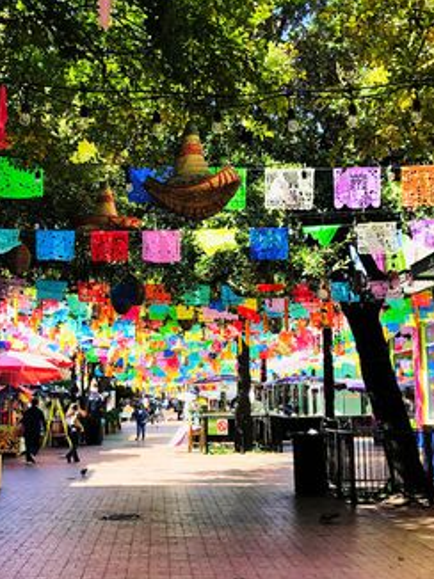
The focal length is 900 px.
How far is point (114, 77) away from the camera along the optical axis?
1079cm

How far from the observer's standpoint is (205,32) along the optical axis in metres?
7.99

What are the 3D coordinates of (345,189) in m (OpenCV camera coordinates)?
(1.78, -1.39, 12.52)

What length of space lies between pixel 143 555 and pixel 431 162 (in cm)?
672

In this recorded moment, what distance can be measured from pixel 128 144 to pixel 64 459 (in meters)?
13.9

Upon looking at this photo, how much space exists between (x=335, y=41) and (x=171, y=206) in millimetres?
7801

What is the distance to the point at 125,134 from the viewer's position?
37.1 ft

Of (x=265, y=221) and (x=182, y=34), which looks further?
(x=265, y=221)

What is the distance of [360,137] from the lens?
1102 cm

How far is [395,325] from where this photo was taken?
29.0 meters

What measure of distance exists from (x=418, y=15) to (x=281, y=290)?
12.0 metres

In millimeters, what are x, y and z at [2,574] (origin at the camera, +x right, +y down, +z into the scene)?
(-2210, 2943, 9159)

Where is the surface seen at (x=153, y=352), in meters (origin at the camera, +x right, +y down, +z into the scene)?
(-2.77, 2.76, 39.17)

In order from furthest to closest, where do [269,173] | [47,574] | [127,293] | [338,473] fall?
[127,293] → [338,473] → [269,173] → [47,574]

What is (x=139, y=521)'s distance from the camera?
1312 cm

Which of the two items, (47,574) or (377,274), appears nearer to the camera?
(47,574)

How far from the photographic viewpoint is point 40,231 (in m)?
14.7

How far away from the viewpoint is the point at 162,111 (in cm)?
1040

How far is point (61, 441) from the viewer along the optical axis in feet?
105

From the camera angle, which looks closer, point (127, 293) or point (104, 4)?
point (104, 4)

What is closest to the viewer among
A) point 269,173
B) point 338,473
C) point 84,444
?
point 269,173

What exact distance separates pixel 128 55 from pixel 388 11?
113 inches

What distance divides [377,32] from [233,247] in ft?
28.1
